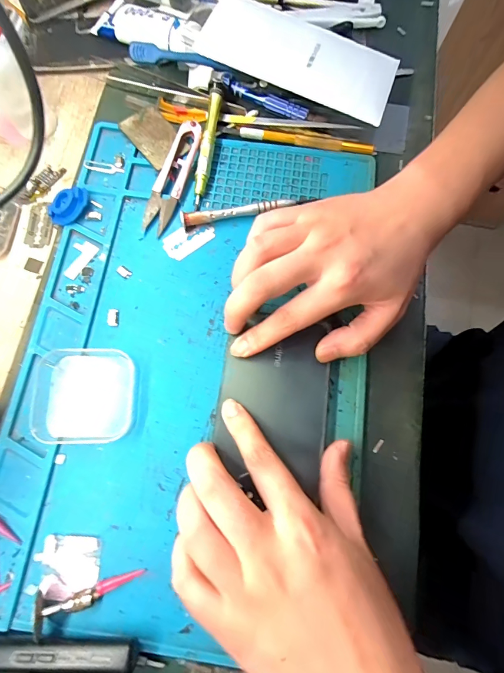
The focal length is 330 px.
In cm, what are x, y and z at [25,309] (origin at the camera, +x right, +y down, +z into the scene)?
(-17.8, -2.1, 26.0)

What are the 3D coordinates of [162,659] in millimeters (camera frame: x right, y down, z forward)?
(-54, 197, 202)

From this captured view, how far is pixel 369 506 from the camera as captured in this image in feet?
0.721

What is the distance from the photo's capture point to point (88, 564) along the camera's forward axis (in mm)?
213

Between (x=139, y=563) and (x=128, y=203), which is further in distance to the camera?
(x=128, y=203)

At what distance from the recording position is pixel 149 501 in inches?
8.78

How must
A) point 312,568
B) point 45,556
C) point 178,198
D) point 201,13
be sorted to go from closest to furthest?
point 312,568 < point 45,556 < point 178,198 < point 201,13

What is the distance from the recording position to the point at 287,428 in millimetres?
233

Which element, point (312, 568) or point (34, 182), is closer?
point (312, 568)

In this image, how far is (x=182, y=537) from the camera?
17.0 centimetres

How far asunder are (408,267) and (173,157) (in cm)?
20.9

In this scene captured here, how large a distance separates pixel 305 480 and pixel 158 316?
159 mm

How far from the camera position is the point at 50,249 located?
10.70 inches

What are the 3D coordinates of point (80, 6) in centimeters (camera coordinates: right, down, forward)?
(-16.8, -32.3, 32.5)

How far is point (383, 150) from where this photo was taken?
11.50 inches

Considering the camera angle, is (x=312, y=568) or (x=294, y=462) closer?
(x=312, y=568)

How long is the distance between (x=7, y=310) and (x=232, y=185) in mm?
207

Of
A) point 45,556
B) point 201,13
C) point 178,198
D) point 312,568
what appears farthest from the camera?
point 201,13

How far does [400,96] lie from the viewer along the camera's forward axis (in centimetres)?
30.5

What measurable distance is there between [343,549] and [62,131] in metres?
0.387

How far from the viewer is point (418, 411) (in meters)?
0.240

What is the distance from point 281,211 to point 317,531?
0.633 ft

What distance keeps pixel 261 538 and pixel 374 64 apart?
392 millimetres
